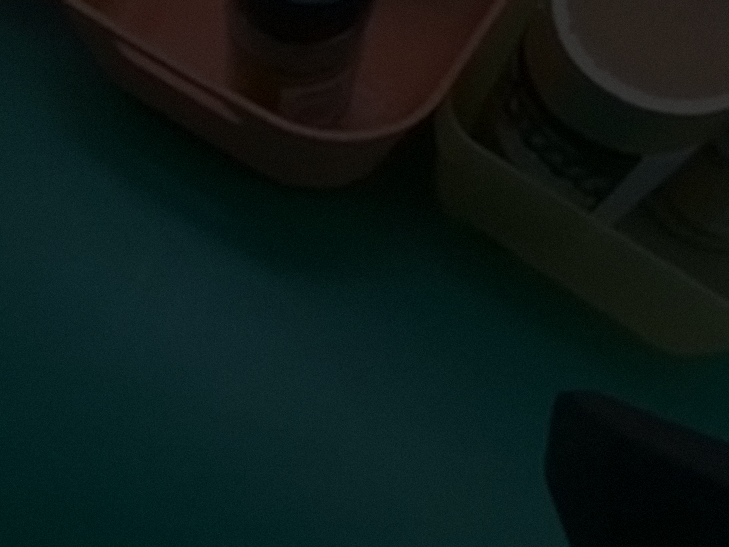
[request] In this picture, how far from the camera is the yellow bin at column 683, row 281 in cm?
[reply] 31.0
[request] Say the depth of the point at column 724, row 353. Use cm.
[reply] 36.7
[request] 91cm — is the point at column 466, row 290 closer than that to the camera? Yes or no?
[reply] Yes
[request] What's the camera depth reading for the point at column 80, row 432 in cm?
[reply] 33.3
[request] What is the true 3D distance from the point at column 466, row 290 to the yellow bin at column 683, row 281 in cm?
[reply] 7.6
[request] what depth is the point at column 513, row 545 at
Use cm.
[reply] 34.1
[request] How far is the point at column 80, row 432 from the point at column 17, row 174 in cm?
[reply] 9.9
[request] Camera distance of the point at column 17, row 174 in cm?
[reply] 35.7
